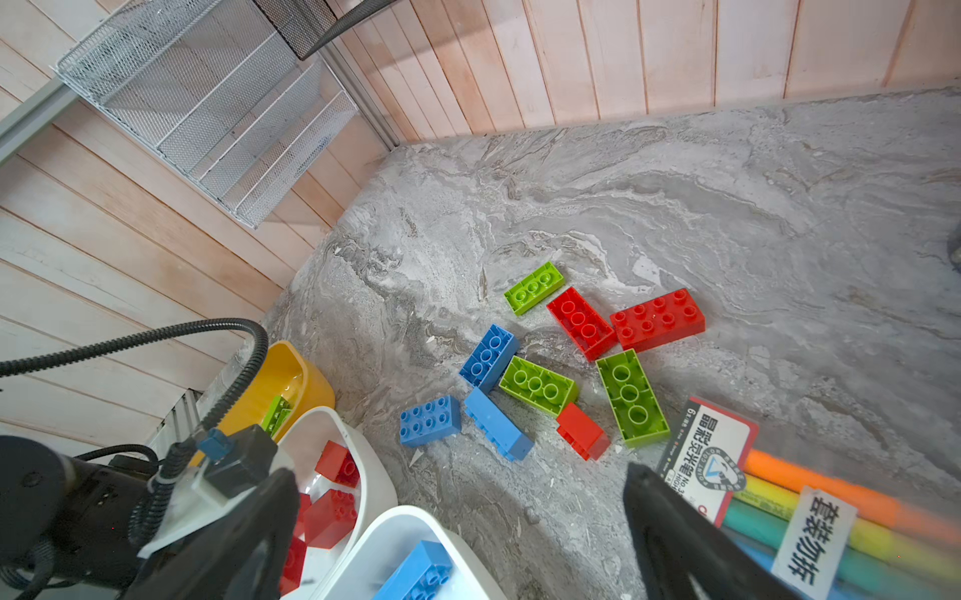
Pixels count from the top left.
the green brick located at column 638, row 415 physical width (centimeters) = 3.2
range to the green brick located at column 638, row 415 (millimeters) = 255
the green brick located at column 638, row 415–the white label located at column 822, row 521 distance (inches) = 3.9
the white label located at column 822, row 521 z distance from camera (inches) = 7.2
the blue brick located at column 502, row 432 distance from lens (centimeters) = 28.7
